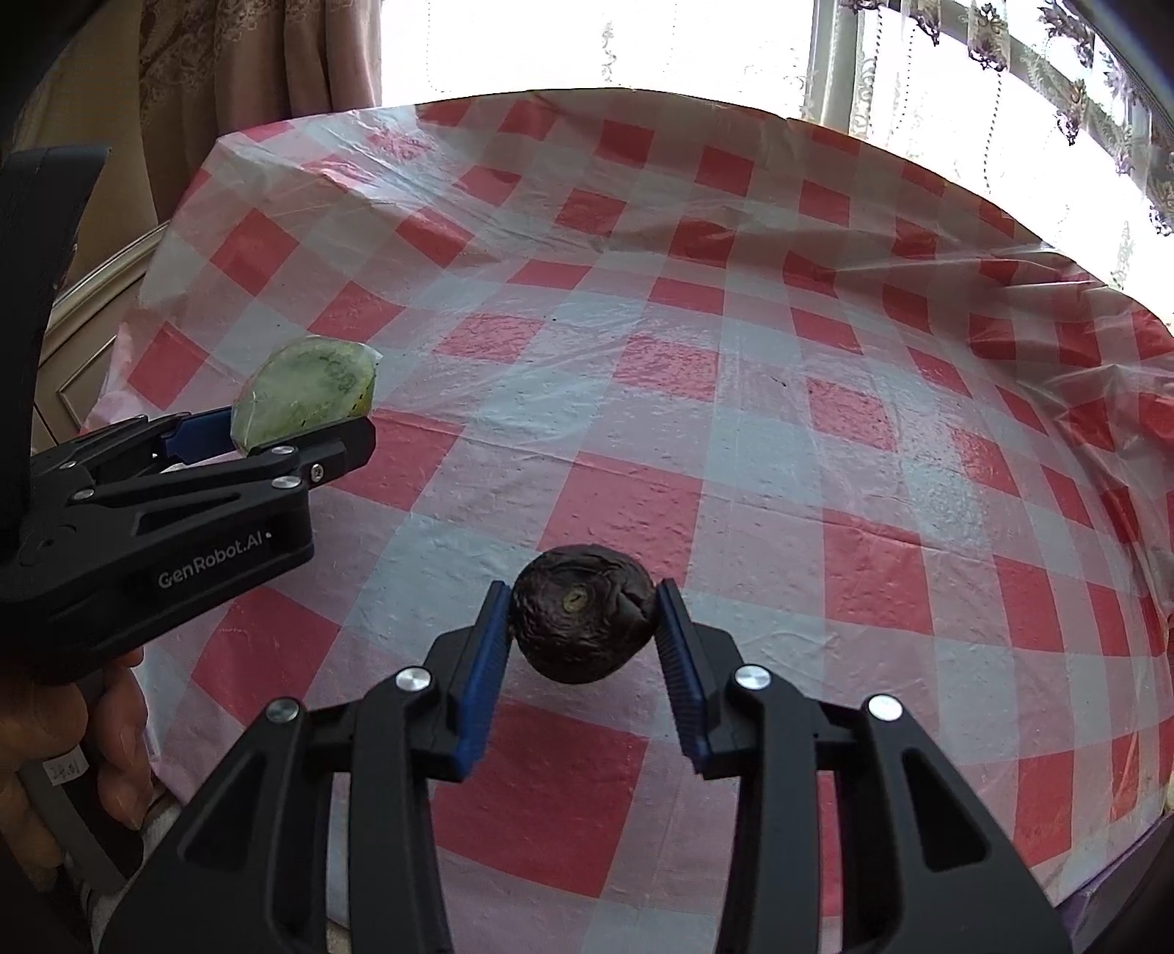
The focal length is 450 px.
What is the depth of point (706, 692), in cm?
7.4
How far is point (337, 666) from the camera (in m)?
0.132
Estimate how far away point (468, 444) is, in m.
0.204
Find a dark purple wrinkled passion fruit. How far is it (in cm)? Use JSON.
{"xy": [581, 623], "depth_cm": 10.3}
